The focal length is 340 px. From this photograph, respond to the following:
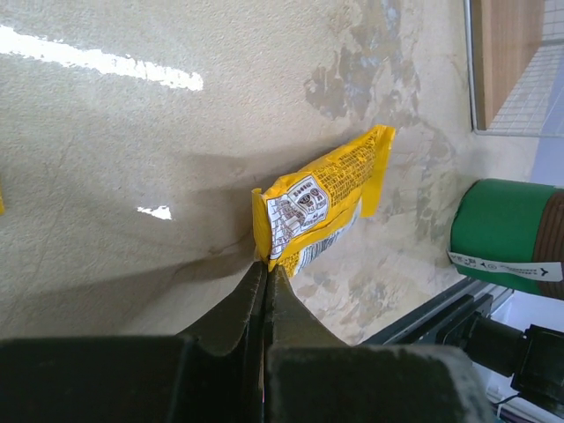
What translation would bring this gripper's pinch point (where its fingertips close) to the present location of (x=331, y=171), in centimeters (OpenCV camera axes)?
(2.9, -4.4, 1.3)

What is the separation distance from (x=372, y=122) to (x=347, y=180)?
0.250ft

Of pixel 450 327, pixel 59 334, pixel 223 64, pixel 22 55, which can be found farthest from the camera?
pixel 450 327

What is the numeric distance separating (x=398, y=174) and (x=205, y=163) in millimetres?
170

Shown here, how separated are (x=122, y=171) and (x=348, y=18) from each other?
0.146m

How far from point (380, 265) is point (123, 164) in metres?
0.212

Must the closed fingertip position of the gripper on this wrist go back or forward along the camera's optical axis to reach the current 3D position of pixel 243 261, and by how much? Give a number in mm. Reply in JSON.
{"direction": "forward", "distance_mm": 23}

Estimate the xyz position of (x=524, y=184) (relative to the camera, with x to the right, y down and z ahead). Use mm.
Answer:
(251, -31, 359)

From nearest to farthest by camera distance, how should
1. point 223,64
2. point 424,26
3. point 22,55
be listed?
point 22,55
point 223,64
point 424,26

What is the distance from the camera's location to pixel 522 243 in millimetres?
321

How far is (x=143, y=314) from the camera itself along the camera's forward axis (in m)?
0.139

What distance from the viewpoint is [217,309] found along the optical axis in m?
0.092

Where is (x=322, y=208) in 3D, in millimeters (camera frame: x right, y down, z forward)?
(15, -3, 150)

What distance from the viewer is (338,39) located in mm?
184

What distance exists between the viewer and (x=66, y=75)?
0.103 meters

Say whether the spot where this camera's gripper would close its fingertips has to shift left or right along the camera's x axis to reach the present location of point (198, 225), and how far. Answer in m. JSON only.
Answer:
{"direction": "left", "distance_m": 0.030}

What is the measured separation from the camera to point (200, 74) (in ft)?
0.438

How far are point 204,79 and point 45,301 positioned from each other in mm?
98

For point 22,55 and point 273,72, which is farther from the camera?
point 273,72

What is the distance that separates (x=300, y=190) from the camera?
0.143 metres

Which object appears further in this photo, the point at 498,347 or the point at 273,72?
the point at 498,347

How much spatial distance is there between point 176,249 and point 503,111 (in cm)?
37.7

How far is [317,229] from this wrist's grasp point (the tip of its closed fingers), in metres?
0.029

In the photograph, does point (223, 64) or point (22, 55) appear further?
point (223, 64)

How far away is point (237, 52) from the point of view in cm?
14.3

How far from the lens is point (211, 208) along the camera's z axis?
0.151 meters

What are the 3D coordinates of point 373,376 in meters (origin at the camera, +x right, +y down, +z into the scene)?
(0.008, 0.015, 0.031)
